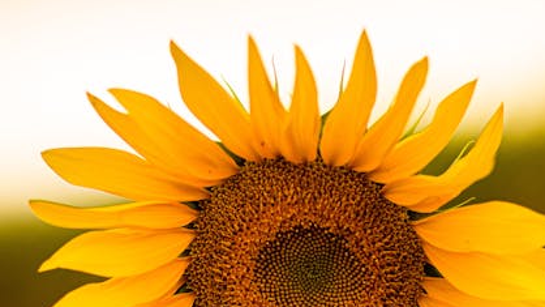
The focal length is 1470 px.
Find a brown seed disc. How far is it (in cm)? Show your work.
Location: (303, 267)
Opposite edges: (196, 235), (417, 301)
Apparent size = sqrt((417 - 196)^2 + (301 - 235)^2) = 231 px
Actual size ≈ 8.6 cm
Depth = focal length * actual size / apparent size = 1470 * 8.6 / 231 = 54.7 cm
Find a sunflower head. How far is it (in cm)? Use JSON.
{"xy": [304, 285], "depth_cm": 55.5}
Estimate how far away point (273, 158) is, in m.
0.519
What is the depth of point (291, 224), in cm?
53.5
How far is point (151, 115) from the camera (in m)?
0.490
